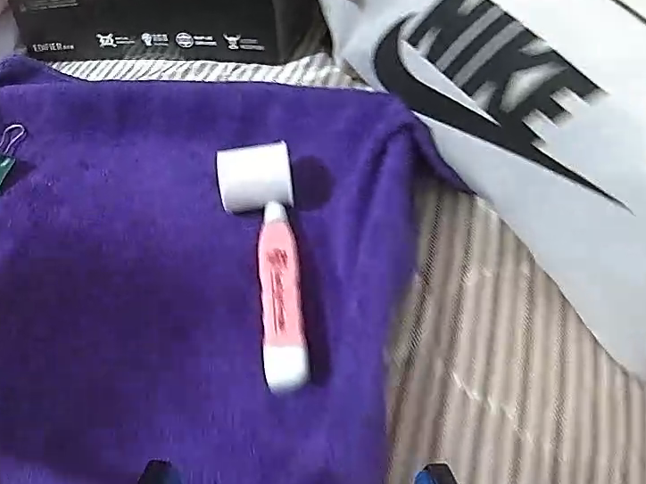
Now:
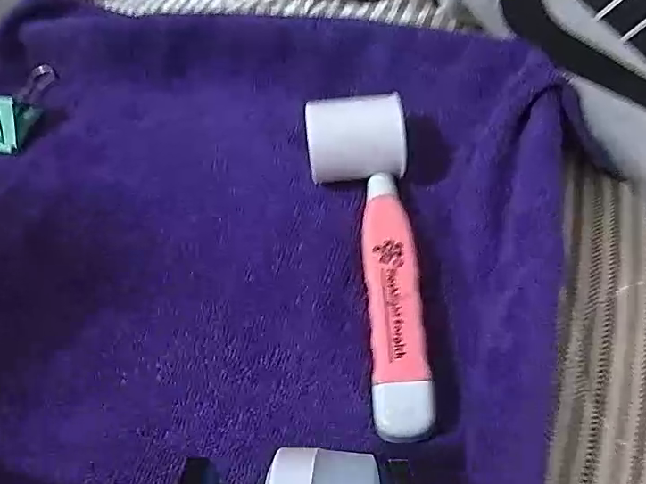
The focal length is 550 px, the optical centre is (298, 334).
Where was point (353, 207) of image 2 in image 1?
[254, 230]
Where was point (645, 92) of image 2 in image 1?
[475, 122]
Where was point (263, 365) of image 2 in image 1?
[187, 346]
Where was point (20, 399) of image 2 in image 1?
[5, 382]
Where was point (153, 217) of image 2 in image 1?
[105, 244]
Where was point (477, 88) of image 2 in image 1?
[350, 133]
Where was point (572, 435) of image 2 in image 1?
[424, 388]
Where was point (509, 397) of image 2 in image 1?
[354, 348]
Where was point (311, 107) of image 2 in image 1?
[221, 156]
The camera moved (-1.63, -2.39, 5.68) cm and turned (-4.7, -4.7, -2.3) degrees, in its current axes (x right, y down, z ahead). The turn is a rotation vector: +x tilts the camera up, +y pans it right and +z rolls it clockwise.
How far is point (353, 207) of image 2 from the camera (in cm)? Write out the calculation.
Match in image 1: (254, 230)
Lens distortion: small
Without the rotation = (254, 230) rotated by (4.7, 4.7, 2.3) degrees = (304, 182)
Shift in x = 304 − 353 = -49 px
Pixels from centre = 304 − 298 = 6 px
Depth = (focal length × move right − pixels from centre × move ahead) / shift = (550 × (-1.63) − 6 × 5.68) / (-49) = (-896.5 − 34.08) / (-49) = -930.58 / (-49) = 19.0 cm
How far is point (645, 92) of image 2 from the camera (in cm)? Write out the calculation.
Match in image 1: (475, 122)
Lens distortion: too large to triangulate
Estimated depth ≈ 13.3 cm
